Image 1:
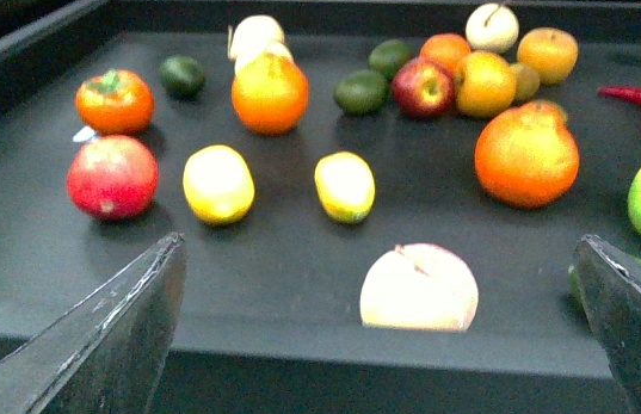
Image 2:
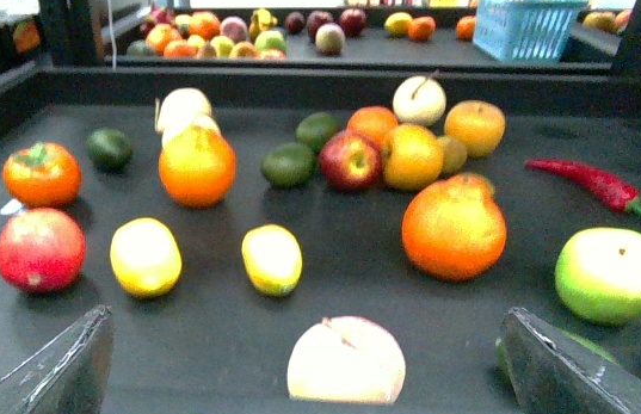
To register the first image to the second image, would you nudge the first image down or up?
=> down
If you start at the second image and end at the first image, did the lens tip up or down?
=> down
